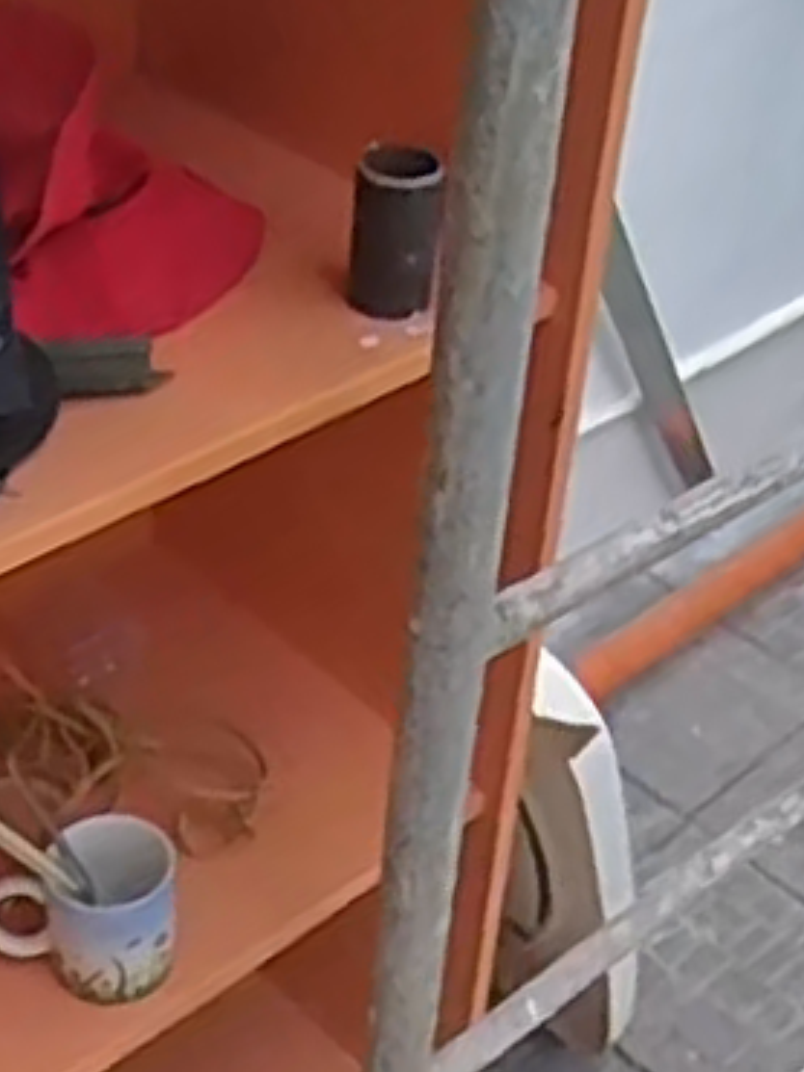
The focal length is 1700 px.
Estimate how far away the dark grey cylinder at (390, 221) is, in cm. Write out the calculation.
Edge pixels: (403, 143), (388, 321)
Physical span ≈ 9.6 cm
Span in the image = √((403 − 388)² + (321 − 143)²) = 179 px
Distance = focal length × physical span ÷ span in the image = 1700 × 9.6 ÷ 179 = 91.2 cm
